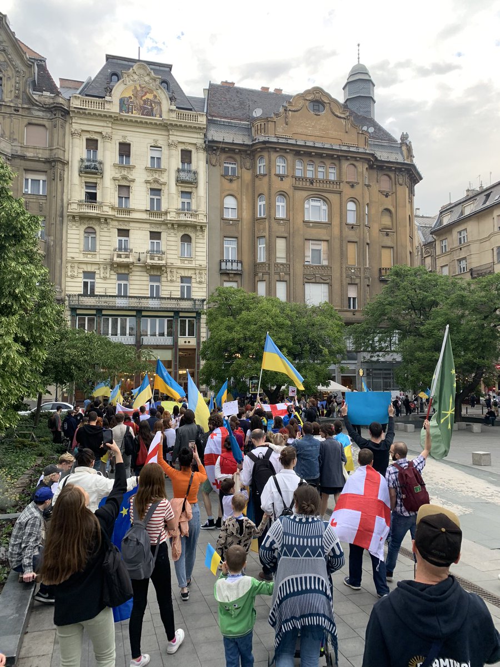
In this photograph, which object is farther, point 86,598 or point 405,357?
point 405,357

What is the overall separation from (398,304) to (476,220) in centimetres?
2479

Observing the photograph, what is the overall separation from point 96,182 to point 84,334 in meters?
20.9

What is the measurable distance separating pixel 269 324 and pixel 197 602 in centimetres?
2279

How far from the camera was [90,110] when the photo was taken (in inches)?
1582

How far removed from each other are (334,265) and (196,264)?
12.7 m

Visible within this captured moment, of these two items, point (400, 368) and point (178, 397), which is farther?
point (400, 368)

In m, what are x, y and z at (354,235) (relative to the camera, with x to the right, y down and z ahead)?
(9.81, -9.19, 45.62)

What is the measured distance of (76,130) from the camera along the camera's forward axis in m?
40.3

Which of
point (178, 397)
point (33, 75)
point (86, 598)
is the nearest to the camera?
point (86, 598)

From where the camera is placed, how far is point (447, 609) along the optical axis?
2375 millimetres

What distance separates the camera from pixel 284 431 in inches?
393

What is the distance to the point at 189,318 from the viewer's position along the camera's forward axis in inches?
1663

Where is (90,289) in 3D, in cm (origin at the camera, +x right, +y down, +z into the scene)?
(-1331, -368, 4056)

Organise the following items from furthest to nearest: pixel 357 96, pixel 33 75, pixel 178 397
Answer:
1. pixel 357 96
2. pixel 33 75
3. pixel 178 397

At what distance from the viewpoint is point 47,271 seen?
55.4 feet

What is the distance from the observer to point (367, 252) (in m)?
46.2

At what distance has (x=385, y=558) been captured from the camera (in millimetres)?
6992

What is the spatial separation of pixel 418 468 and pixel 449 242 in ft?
174

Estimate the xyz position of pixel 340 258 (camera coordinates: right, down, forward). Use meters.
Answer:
(8.40, -6.96, 45.00)

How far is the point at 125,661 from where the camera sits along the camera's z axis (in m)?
4.95

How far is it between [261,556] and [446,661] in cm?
200

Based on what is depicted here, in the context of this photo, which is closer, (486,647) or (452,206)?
(486,647)
